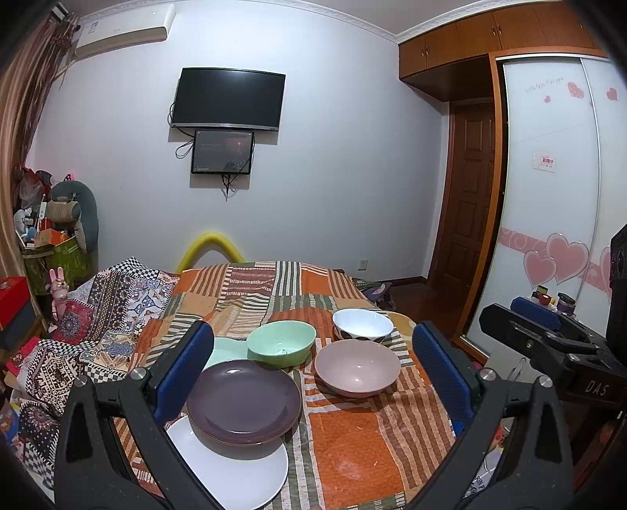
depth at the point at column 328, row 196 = 1821 millimeters
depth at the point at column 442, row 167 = 2152 millimeters
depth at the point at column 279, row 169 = 1615 millimeters
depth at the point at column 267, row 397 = 351 millimeters
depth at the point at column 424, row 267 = 2484 millimeters
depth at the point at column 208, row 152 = 1326 millimeters
